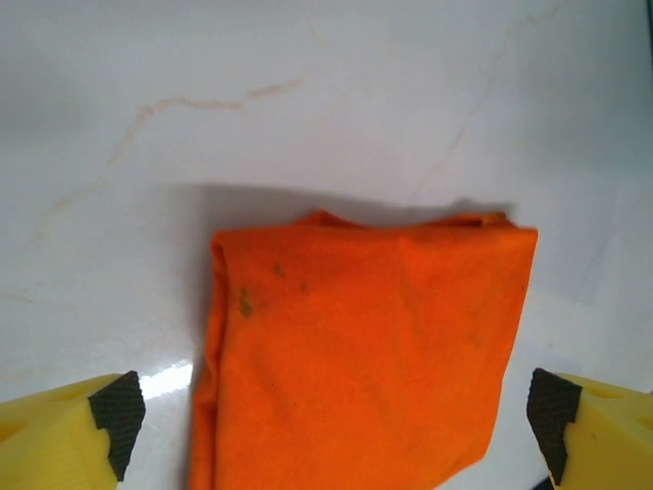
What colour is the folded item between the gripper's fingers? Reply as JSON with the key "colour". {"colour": "orange"}
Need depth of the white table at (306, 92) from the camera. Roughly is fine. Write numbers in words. nineteen centimetres
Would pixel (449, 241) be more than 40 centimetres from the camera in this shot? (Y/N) N
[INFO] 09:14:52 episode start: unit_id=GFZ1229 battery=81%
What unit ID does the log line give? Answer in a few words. The unit ID is GFZ1229.
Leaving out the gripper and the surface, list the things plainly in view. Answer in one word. Cloth
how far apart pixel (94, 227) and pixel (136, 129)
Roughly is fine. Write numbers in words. four centimetres
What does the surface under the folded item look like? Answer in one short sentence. It is a shiny, white, marble-like surface with thin brownish veins.
